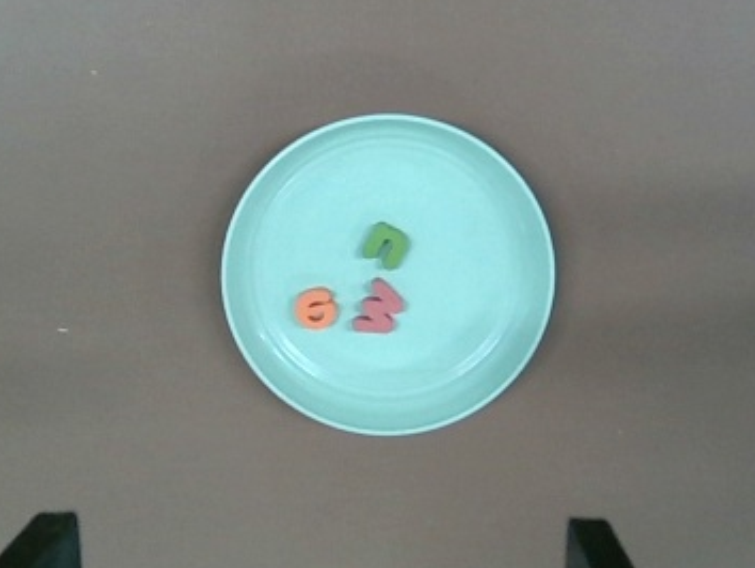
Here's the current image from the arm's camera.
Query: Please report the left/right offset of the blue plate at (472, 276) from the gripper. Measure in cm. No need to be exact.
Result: 7 cm right
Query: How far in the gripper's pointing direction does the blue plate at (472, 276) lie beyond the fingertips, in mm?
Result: 348 mm
